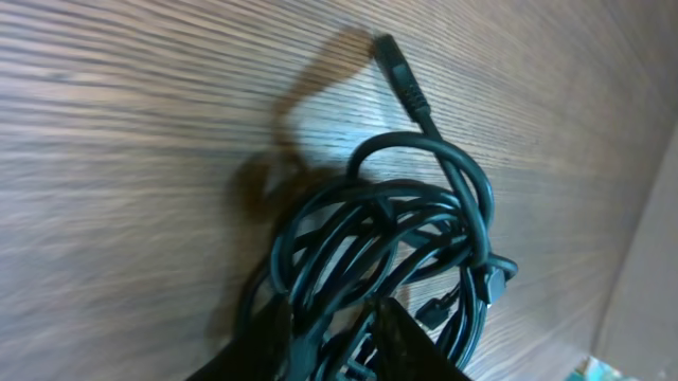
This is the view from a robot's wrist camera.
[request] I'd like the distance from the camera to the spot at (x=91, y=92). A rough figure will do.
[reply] approx. 0.10 metres
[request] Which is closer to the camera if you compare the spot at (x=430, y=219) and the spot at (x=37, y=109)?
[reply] the spot at (x=37, y=109)
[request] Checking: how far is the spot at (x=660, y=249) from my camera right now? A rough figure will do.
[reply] approx. 0.68 metres
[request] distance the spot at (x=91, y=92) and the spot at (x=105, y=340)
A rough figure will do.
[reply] approx. 0.08 metres
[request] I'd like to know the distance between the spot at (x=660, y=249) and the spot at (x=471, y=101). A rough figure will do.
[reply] approx. 0.75 metres
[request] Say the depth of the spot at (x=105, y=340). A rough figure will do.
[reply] approx. 0.12 metres
